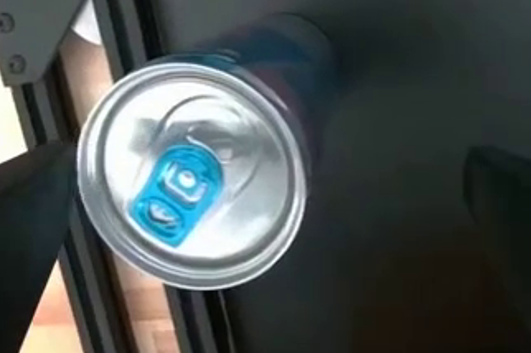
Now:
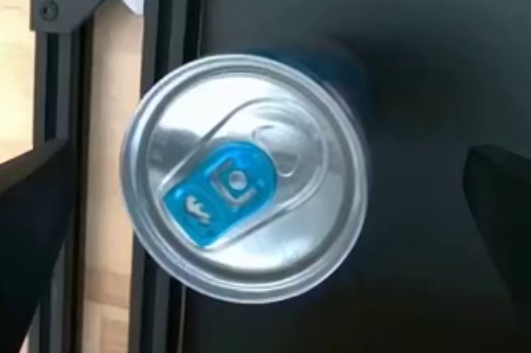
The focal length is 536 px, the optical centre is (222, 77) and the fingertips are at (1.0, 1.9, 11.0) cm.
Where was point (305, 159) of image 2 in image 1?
[241, 143]
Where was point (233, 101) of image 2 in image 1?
[165, 107]
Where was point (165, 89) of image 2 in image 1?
[103, 112]
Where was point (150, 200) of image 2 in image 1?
[119, 215]
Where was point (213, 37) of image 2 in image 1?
[174, 45]
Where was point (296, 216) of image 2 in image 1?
[246, 198]
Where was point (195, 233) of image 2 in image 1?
[165, 236]
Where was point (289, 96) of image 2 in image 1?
[214, 91]
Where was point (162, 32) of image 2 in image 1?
[124, 53]
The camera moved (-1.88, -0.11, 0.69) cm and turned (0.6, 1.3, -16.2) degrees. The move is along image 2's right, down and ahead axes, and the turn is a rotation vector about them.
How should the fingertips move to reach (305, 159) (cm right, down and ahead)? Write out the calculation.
Same point in image 1: (241, 143)
Lens distortion: small
Corrected for the turn = (241, 143) rotated by (-0.6, -1.3, 16.2) degrees = (209, 150)
Parallax in x = 209 − 305 = -96 px
Pixels from centre = 209 − 222 = -13 px
Depth = (focal length × move right − pixels from centre × move ahead) / parallax = (536 × (-1.88) − (-13) × 0.69) / (-96) = (-1007.68 − (-8.97)) / (-96) = -998.71 / (-96) = 10.4 cm
Right of the camera = (x − centre x) × depth / focal length = (305 − 222) × 10.4 / 536 = 1.6 cm
Down from the camera = (y − centre y) × depth / focal length = (159 − 77) × 10.4 / 536 = 1.6 cm
Offset = (right, down, depth) − fingertips = (1.6, 1.6, 10.4) − (1.0, 1.9, 11.0) = (0.6, -0.3, -0.6) cm
If I closed now, would that point be between the fingertips? yes
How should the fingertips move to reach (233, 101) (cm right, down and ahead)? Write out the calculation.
Same point in image 1: (165, 107)
Lens distortion: small
Corrected for the turn = (165, 107) rotated by (-0.6, -1.3, 16.2) degrees = (146, 94)
Parallax in x = 146 − 233 = -87 px
Pixels from centre = 146 − 222 = -76 px
Depth = (focal length × move right − pixels from centre × move ahead) / parallax = (536 × (-1.88) − (-76) × 0.69) / (-87) = (-1007.68 − (-52.44)) / (-87) = -955.24 / (-87) = 11.0 cm
Right of the camera = (x − centre x) × depth / focal length = (233 − 222) × 11.0 / 536 = 0.2 cm
Down from the camera = (y − centre y) × depth / focal length = (101 − 77) × 11.0 / 536 = 0.5 cm
Offset = (right, down, depth) − fingertips = (0.2, 0.5, 11.0) − (1.0, 1.9, 11.0) = (-0.8, -1.4, 0.0) cm
If I closed now, would that point be between the fingertips? maybe
